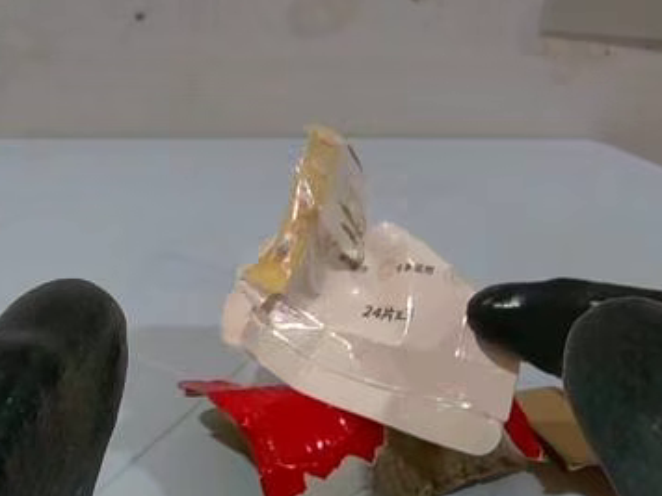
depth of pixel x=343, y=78 Estimated at 84.0 centimeters.
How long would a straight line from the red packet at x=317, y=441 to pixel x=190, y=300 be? Just about 17.2 centimeters.
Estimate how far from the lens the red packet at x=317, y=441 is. 24.9 centimeters, roughly.
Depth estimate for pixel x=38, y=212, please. 51.5 centimeters.
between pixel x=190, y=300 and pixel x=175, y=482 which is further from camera Pixel x=190, y=300 lies farther out.
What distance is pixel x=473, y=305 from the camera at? I'd say 28.2 centimeters.
